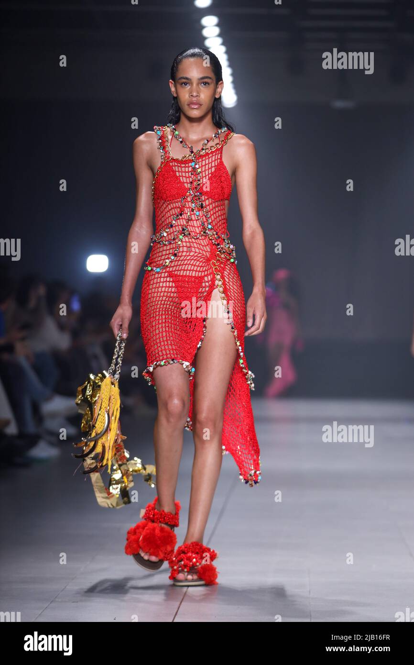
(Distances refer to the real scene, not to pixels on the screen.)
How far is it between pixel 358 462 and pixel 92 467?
599 cm

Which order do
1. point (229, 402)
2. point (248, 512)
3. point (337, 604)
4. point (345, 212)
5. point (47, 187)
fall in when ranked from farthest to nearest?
point (345, 212)
point (47, 187)
point (248, 512)
point (229, 402)
point (337, 604)

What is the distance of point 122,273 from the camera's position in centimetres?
2181

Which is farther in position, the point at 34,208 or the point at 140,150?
the point at 34,208

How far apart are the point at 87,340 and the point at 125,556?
8911mm

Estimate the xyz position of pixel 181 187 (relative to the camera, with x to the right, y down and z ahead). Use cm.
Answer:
(-7, -39, 556)

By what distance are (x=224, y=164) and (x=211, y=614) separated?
56.4 inches

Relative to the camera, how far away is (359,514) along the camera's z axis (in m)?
7.91

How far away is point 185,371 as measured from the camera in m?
5.61

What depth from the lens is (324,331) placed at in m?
27.1

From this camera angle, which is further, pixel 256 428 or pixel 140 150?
pixel 256 428

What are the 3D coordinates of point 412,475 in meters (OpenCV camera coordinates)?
(1.01, 0.70, 10.11)

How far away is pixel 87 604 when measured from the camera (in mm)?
4945

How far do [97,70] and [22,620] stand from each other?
1742 centimetres

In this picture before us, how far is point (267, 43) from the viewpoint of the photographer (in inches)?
810

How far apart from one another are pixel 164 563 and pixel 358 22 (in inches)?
514

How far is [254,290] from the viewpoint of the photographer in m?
5.48

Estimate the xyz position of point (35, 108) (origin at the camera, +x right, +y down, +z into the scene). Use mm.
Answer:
(-1811, -2360, 21734)

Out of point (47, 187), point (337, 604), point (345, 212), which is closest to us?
point (337, 604)

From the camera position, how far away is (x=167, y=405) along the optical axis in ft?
18.4

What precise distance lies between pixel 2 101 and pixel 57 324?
9.01 m

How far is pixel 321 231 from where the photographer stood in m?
27.2
